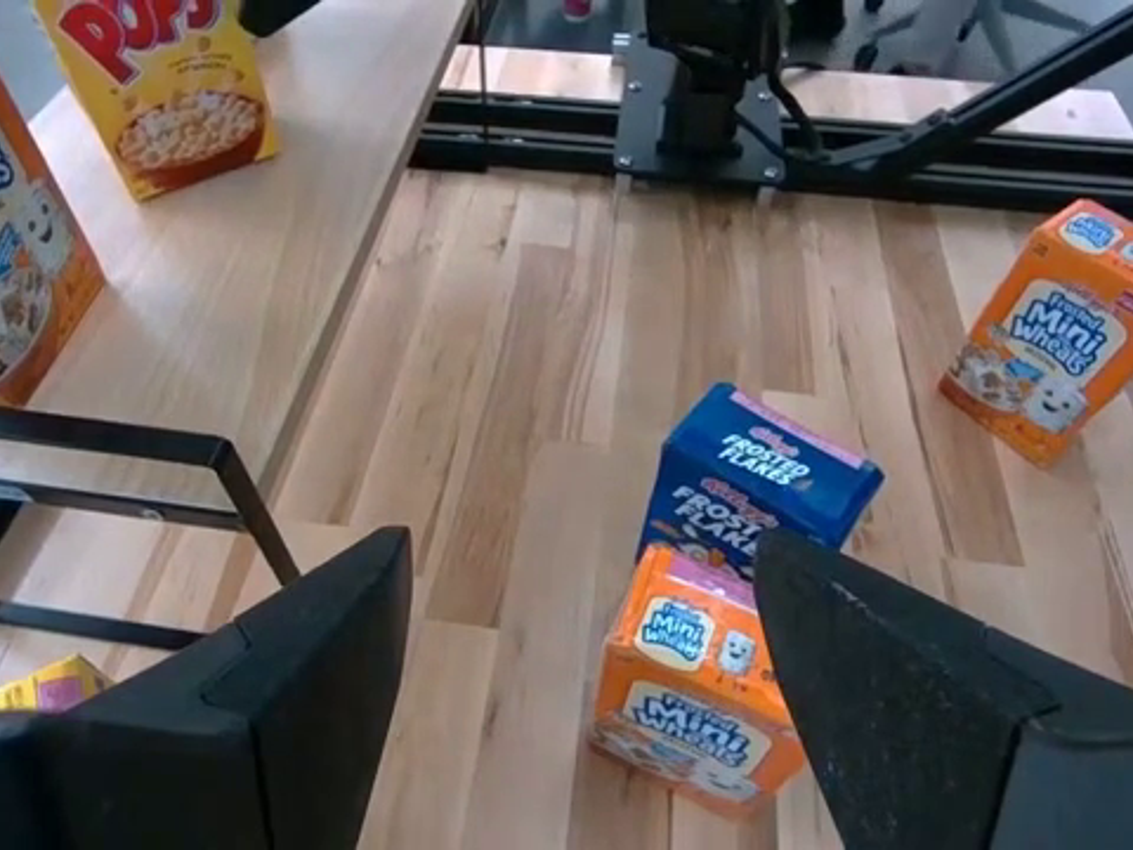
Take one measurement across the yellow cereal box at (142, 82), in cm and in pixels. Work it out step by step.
True size ≈ 7.3 cm
Endpoints: (80, 103), (250, 46)
Size in the image = √((250 - 80)² + (103 - 46)²) = 179 px
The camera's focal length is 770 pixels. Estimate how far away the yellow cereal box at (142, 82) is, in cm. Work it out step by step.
Distance = focal length · true size / size in the image = 770 · 7.3 / 179 = 31.4 cm
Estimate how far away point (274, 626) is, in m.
0.073
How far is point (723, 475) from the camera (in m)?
0.288
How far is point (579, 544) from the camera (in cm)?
40.7
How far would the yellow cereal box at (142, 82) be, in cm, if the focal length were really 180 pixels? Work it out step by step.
Distance = focal length · true size / size in the image = 180 · 7.3 / 179 = 7.3 cm
